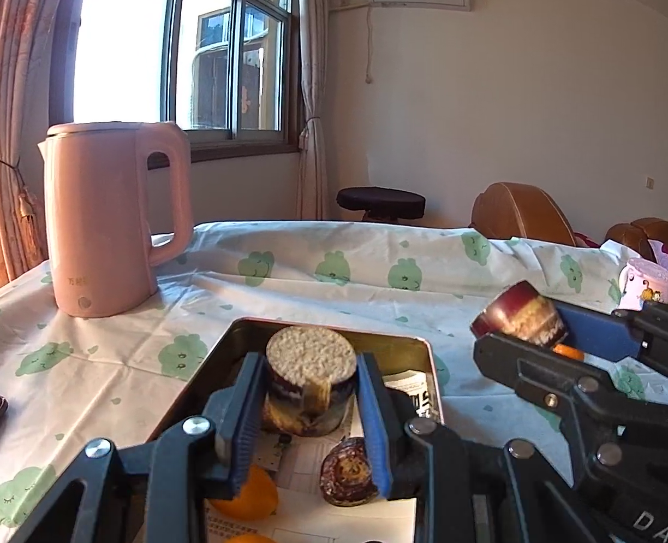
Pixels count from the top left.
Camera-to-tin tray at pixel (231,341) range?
0.24 metres
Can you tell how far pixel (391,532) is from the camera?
0.13 metres
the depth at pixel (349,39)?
2.17 metres
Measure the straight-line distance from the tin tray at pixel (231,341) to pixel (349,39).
2.71 metres
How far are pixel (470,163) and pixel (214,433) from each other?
2.57 metres
